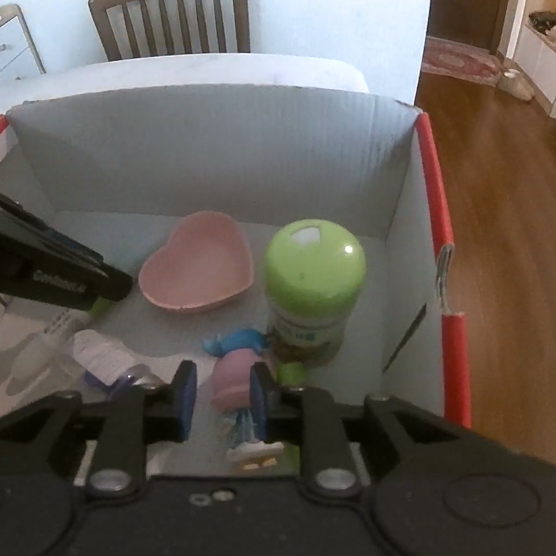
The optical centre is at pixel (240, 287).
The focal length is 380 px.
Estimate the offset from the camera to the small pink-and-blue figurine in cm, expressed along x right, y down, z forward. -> (0.6, 4.8, 18.5)
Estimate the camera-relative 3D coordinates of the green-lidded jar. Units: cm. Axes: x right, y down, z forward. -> (3.5, 0.4, 14.9)
